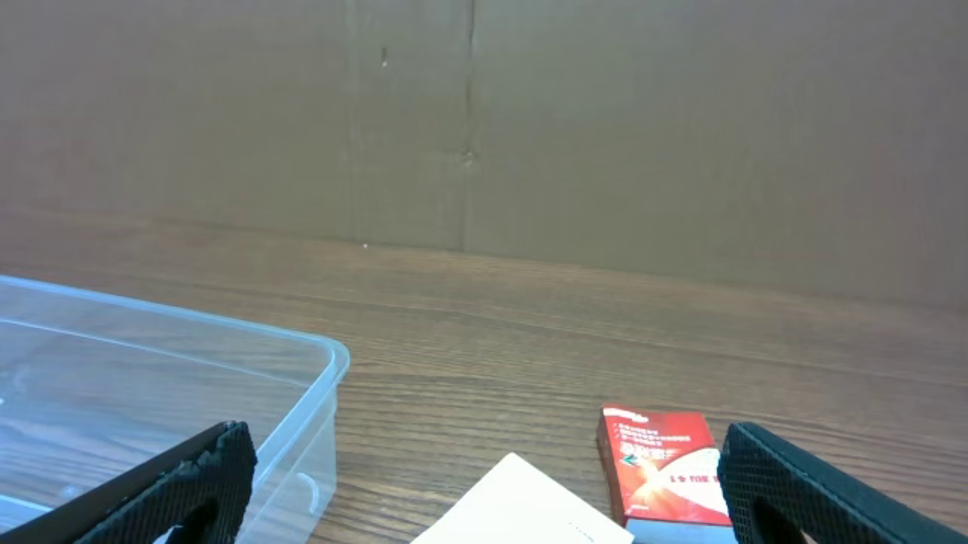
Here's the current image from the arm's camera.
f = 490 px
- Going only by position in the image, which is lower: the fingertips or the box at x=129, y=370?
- the fingertips
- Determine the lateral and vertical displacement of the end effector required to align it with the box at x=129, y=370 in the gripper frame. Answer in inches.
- 9.6 inches left, then 5.2 inches down
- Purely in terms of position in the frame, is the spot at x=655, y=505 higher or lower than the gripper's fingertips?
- lower
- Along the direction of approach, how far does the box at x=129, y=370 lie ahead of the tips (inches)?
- 8.0 inches
